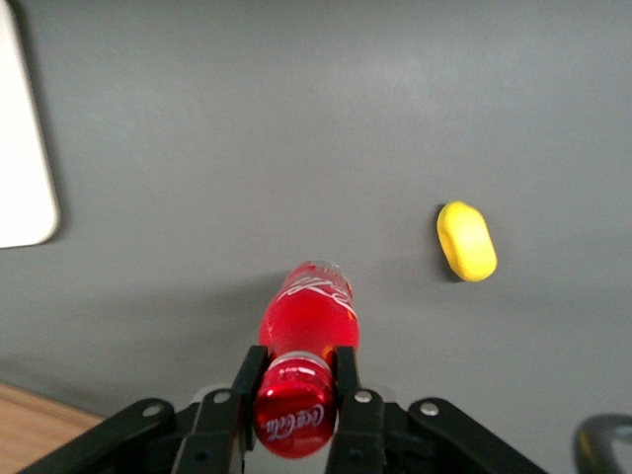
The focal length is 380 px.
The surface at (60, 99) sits 39.0 centimetres from the camera.
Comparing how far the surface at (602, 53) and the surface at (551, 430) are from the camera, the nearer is the surface at (602, 53).
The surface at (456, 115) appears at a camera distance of 39.7 centimetres.
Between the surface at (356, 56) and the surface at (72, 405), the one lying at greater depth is the surface at (72, 405).
